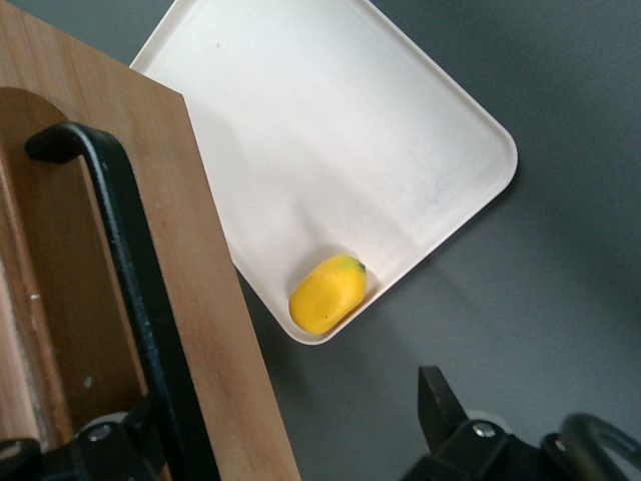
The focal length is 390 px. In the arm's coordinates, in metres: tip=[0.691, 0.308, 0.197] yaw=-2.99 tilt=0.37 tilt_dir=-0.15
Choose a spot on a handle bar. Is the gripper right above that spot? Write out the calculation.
Handle bar: at (130, 271)
Where the gripper would land: (397, 292)
Error right in the image ≈ -0.031 m
Error up in the image ≈ 0.046 m
Image right, in the arm's axes = (cos(yaw), sin(yaw)) = (cos(-2.99), sin(-2.99)) = (-0.989, -0.151)
Image up, in the arm's axes = (-sin(yaw), cos(yaw)) = (0.151, -0.989)
Move = error right · image right + error up · image up = -0.031 · (-0.989, -0.151) + 0.046 · (0.151, -0.989) = (0.038, -0.041) m
Goal = tip + move = (0.691, 0.308) + (0.038, -0.041) = (0.729, 0.267) m
Length of the move = √(0.038² + (-0.041)²) = 0.056 m
Lined up (within 0.02 m)? 0.056 ≥ 0.02, so no
